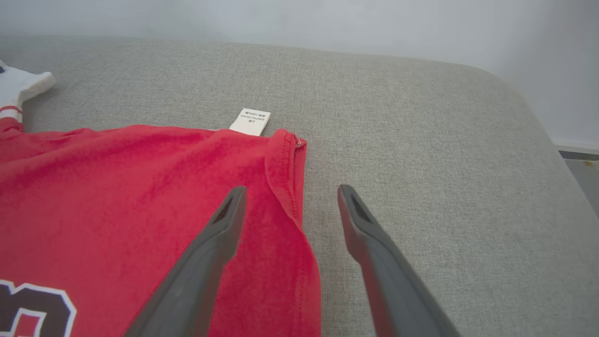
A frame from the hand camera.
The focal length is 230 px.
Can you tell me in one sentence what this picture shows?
A red piece of clothing with white and dark lettering lies on a grey fabric-like surface, with two dark gripper fingers reaching in from the bottom.
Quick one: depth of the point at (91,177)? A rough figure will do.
6 inches
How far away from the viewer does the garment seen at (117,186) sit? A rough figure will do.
6 inches
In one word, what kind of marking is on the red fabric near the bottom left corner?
Lettering
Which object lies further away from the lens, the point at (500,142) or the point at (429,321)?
The point at (500,142)
